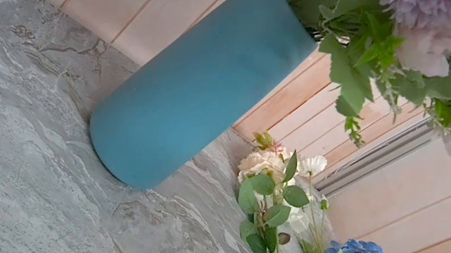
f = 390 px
Measure the width of the blue vase near column 232, row 59 from the image.
Approximately 0.084 metres

length the blue vase near column 232, row 59 please
Approximately 0.207 metres

